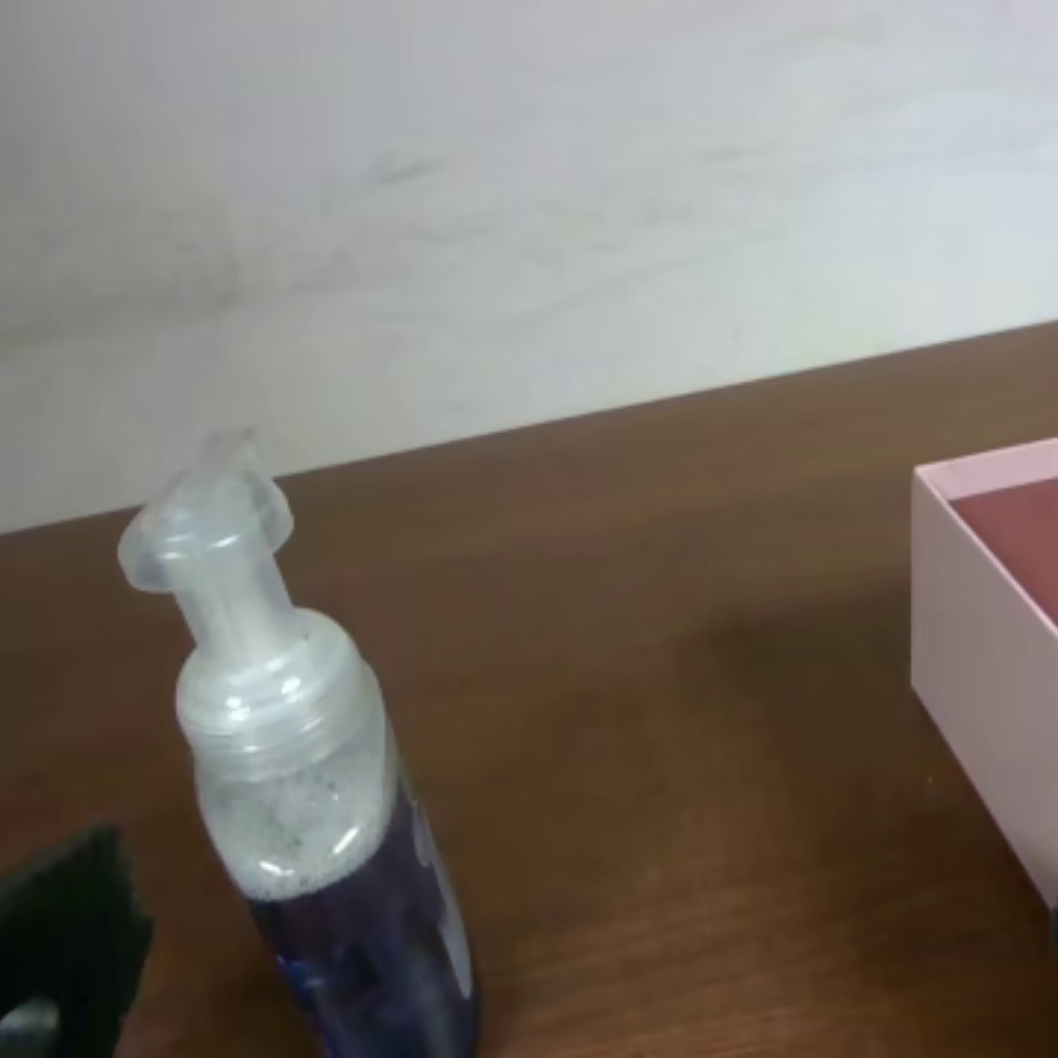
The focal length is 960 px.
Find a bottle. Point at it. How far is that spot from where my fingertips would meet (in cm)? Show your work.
Where the fingertips would meet: pixel (599, 869), depth ≈ 9.5 cm
Bottle: pixel (315, 821), depth ≈ 20.3 cm
Ahead = object depth − fingertip depth = 20.3 − 9.5 = 10.8 cm
Right of the fingertips ≈ -6.1 cm
Down from the fingertips ≈ 2.8 cm
Distance = √(ahead² + right² + down²) = √(10.8² + (-6.1)² + 2.8²) = 12.7 cm
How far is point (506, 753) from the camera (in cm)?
36.4
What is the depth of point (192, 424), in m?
0.61
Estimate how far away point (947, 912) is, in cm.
27.6
